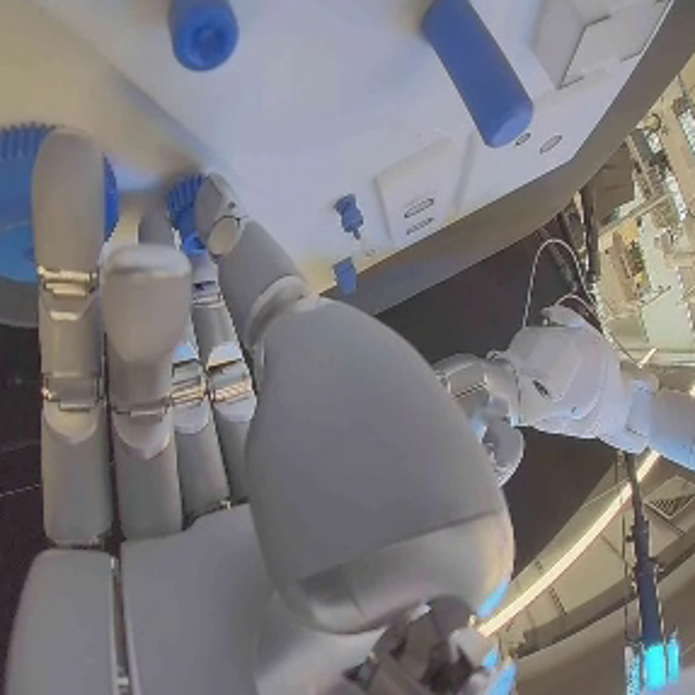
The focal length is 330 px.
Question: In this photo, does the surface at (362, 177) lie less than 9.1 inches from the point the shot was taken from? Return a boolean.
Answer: True

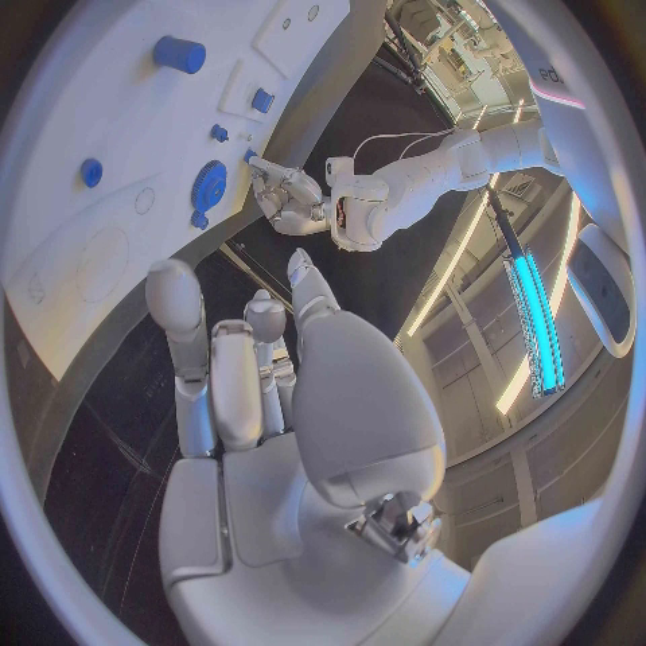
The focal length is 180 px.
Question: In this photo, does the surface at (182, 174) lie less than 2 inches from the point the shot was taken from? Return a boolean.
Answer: False

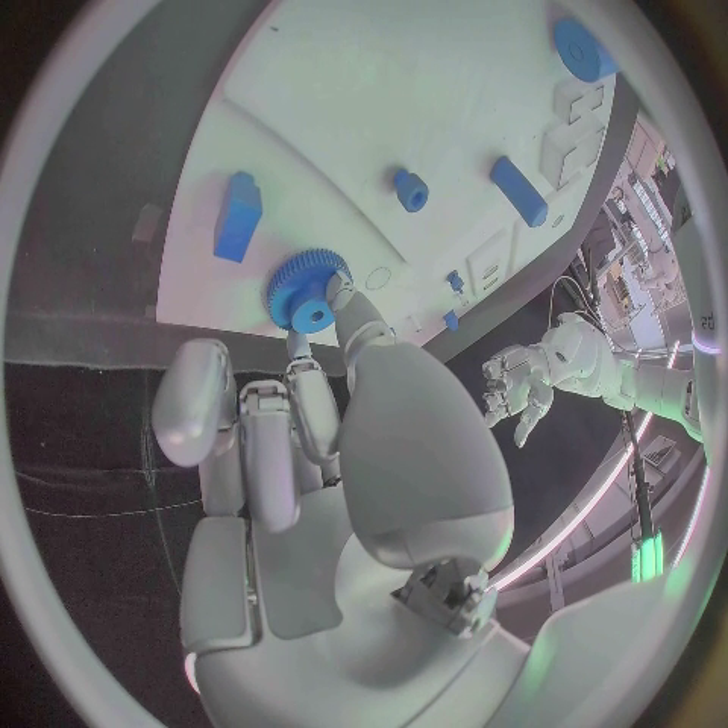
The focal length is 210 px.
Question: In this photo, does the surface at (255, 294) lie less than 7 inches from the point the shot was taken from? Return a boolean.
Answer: True

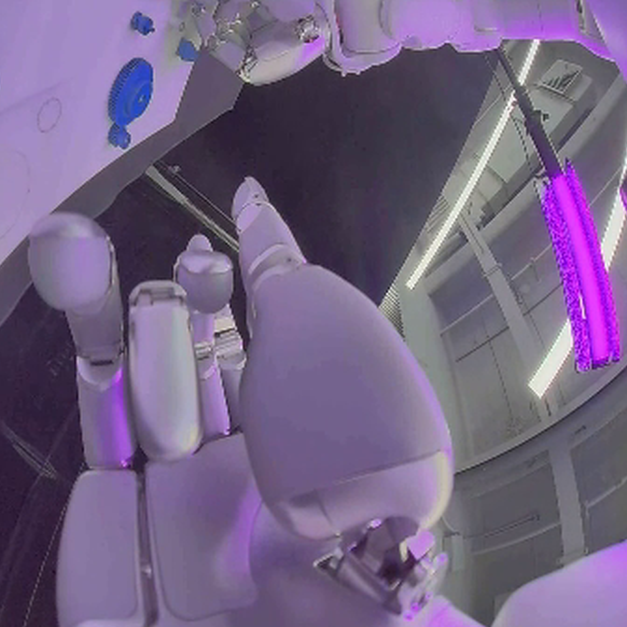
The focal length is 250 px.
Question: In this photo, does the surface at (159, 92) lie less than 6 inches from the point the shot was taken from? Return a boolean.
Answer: False

